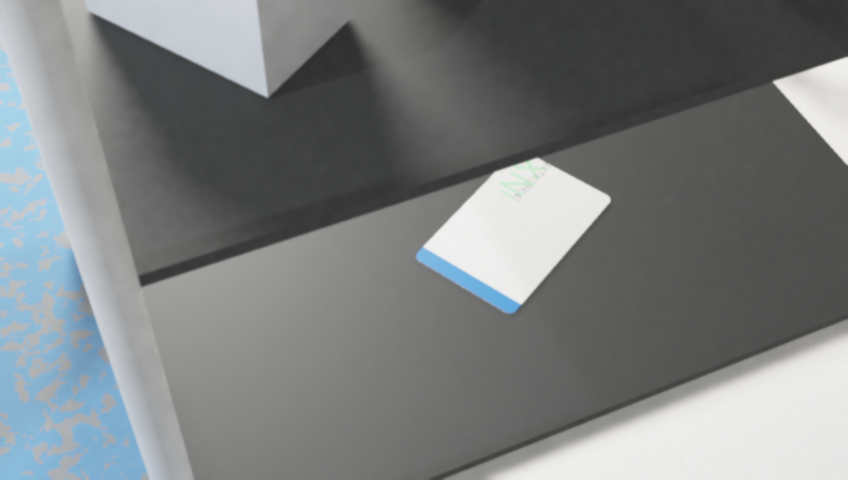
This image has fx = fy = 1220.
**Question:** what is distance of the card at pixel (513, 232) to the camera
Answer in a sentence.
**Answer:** The camera is 565 mm from the card at pixel (513, 232).

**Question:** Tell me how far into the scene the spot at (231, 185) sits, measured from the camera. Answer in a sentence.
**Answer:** I'd estimate 344 mm.

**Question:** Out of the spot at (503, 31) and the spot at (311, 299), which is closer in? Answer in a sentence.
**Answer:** The nearer one is the spot at (503, 31).

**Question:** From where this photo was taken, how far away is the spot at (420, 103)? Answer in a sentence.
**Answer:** The depth is 366 mm.

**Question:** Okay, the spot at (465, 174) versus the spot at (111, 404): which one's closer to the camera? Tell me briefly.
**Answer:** Going with the spot at (465, 174).

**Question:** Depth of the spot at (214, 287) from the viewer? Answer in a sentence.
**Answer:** It's roughly 544 mm from the lens.

